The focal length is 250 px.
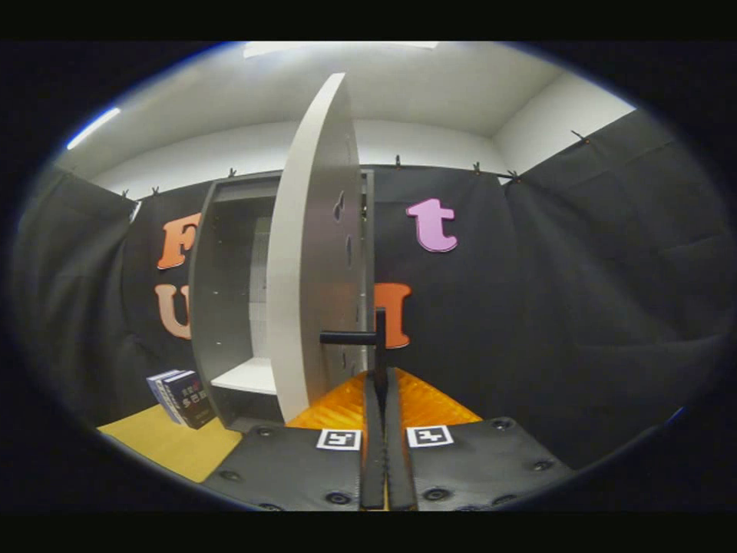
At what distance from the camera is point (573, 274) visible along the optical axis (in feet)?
2.51

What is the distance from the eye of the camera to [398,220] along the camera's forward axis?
3.609 feet

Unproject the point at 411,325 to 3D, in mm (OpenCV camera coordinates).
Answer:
(176, 231, 1014)

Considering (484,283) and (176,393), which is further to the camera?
(484,283)

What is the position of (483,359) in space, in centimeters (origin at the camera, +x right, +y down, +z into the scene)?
(50.9, 41.6, 97.8)

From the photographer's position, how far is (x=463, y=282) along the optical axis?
1.05m

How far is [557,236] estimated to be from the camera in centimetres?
85.9

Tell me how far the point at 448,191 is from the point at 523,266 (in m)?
0.56

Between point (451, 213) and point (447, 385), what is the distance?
90.4 centimetres

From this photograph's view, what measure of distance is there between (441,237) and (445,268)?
16.3 cm

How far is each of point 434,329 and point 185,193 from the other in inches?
63.35

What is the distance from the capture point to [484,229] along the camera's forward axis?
1105mm

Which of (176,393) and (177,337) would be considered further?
(177,337)

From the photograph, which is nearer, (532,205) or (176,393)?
(176,393)

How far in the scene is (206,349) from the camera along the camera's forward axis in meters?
0.54

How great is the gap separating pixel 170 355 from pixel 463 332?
4.779ft

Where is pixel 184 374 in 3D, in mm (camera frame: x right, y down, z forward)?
(-702, 412, 693)

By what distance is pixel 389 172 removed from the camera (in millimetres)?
1167

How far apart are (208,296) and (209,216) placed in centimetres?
24.9

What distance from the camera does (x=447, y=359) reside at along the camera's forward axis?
3.240ft

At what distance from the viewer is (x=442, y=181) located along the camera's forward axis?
3.819 feet
